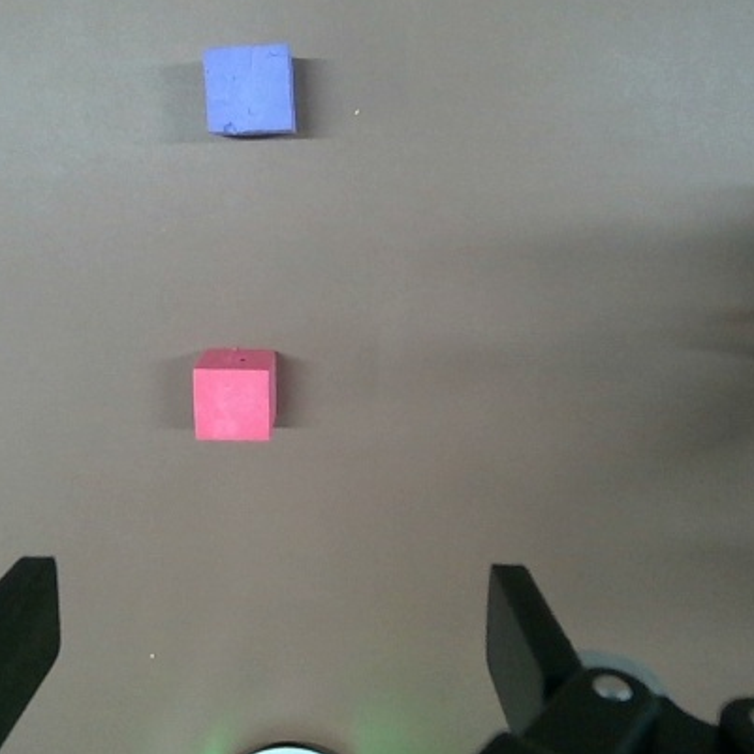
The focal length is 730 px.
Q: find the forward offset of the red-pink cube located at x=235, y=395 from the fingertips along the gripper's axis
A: The red-pink cube located at x=235, y=395 is 16.0 in ahead.
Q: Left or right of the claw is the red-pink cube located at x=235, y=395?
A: Left, I think.
